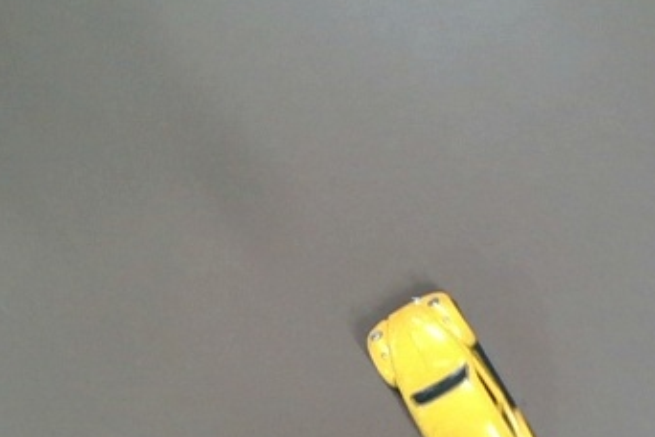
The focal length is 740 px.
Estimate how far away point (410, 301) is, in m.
0.364
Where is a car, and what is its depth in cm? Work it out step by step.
Pixel: (458, 401)
Opposite edges: (419, 428), (498, 381)
Size in pixels = √((498 - 419)² + (428 - 381)²) = 92 px
Actual size ≈ 4.3 cm
Depth = focal length × actual size / size in pixels = 740 × 4.3 / 92 = 34.6 cm
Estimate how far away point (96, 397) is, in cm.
38.2
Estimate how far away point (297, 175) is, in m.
0.360
